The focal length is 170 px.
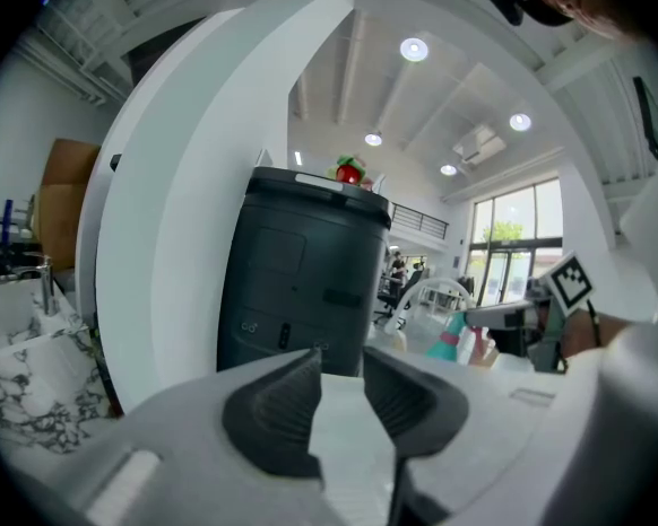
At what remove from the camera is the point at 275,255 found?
0.535 metres

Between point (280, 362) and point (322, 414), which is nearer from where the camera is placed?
point (280, 362)

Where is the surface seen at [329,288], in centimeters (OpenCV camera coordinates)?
(0.2, 8.3, 55.1)

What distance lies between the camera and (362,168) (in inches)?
19.26

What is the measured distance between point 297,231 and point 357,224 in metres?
0.203

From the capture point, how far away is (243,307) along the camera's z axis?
519mm

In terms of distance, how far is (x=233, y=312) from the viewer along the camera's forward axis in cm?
51.5

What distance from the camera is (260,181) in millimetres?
481

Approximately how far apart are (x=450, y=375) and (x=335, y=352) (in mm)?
548

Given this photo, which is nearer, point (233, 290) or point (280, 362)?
point (280, 362)

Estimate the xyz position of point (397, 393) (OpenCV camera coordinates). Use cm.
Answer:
(3.5, 6.9, 7.2)

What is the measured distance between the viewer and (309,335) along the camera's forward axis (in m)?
0.536

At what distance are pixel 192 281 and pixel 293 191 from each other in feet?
1.271

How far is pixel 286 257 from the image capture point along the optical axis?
0.538 meters

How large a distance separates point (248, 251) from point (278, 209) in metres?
0.170

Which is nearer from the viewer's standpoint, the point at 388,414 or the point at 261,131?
the point at 388,414

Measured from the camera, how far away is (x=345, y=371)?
54.3cm

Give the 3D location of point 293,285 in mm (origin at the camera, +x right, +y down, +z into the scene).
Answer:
(-114, 71, 538)

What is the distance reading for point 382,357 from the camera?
0.092 metres

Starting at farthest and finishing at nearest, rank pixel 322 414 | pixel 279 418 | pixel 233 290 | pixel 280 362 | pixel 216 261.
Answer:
pixel 233 290, pixel 216 261, pixel 322 414, pixel 280 362, pixel 279 418

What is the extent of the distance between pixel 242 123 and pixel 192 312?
474 mm

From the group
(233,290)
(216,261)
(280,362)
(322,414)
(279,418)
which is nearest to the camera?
(279,418)

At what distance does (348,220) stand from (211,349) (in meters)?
0.608
